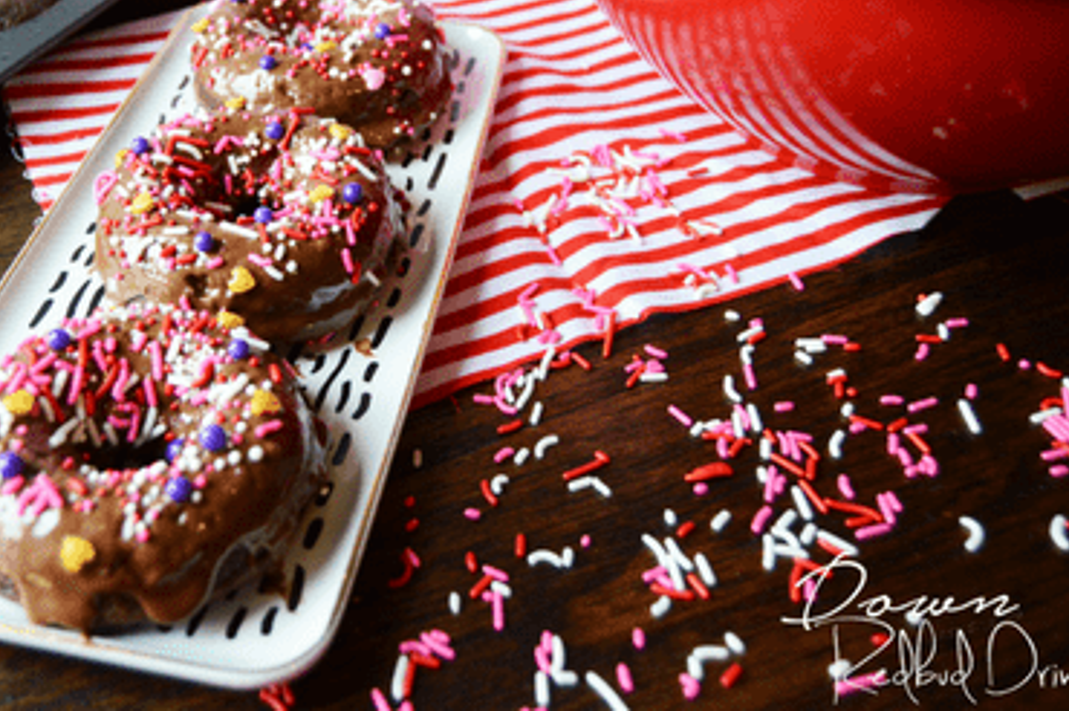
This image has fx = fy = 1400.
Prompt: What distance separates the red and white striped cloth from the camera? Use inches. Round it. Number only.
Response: 16

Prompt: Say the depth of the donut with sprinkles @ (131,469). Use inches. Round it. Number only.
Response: 12

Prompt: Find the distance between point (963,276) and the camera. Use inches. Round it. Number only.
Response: 14

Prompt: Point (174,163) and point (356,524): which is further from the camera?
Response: point (174,163)

